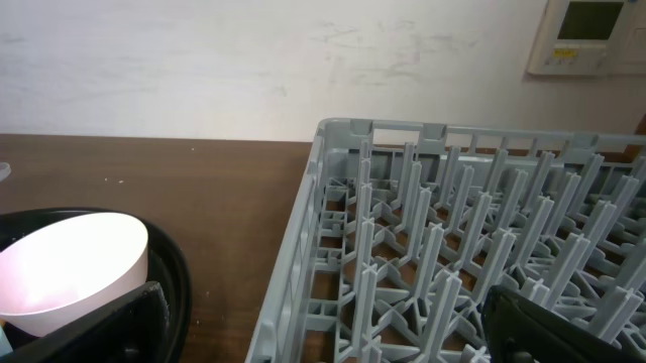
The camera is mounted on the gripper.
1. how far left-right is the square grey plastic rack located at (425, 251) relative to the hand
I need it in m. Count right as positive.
0.086
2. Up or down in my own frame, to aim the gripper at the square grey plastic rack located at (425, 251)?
down
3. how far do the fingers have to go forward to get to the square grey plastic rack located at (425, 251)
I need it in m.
0.150
